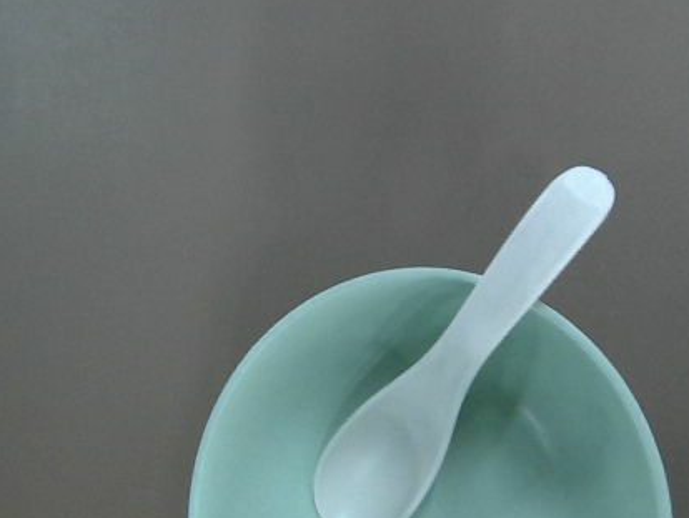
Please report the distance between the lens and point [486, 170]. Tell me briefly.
Its depth is about 29 centimetres.
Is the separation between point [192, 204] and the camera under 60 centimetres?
yes
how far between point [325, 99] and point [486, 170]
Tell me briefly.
Approximately 8 centimetres.
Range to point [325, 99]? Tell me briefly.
32 centimetres, roughly.
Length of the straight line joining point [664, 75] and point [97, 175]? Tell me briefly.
Approximately 24 centimetres.
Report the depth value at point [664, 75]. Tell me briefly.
Approximately 27 centimetres.
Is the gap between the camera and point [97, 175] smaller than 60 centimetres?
yes
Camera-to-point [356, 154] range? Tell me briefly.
The depth is 31 centimetres.
